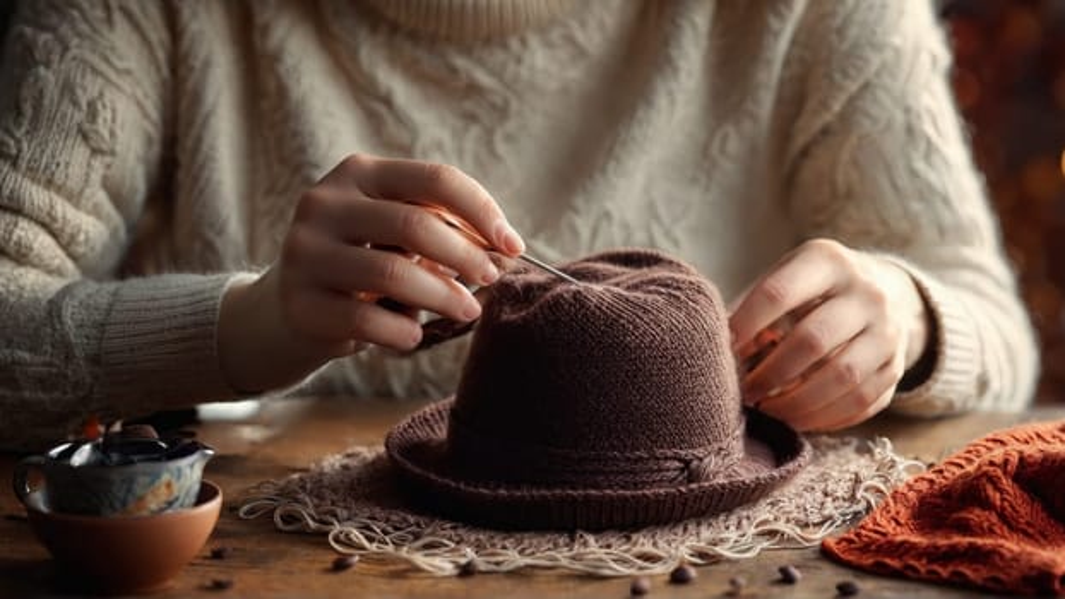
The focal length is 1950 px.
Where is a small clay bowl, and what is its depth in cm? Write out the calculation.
Position in the image: (125, 543)
Edges: (48, 550), (209, 534)
Apparent span = sqrt((209 - 48)^2 + (550 - 534)^2) = 162 px
Real span ≈ 8.6 cm
Distance from the camera = focal length * real span / apparent span = 1950 * 8.6 / 162 = 103.5 cm
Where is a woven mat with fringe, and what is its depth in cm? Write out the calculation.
Position in the image: (649, 550)
Edges: (243, 514), (922, 468)
Apparent span = sqrt((922 - 243)^2 + (514 - 468)^2) = 681 px
Real span ≈ 40.6 cm
Distance from the camera = focal length * real span / apparent span = 1950 * 40.6 / 681 = 116.3 cm
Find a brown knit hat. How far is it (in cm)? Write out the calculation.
Position in the image: (594, 408)
Edges: (386, 442), (735, 384)
Apparent span = sqrt((735 - 386)^2 + (442 - 384)^2) = 354 px
Real span ≈ 21.1 cm
Distance from the camera = focal length * real span / apparent span = 1950 * 21.1 / 354 = 116.2 cm
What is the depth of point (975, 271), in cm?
160.8
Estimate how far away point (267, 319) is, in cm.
128.7
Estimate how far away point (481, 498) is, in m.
1.145
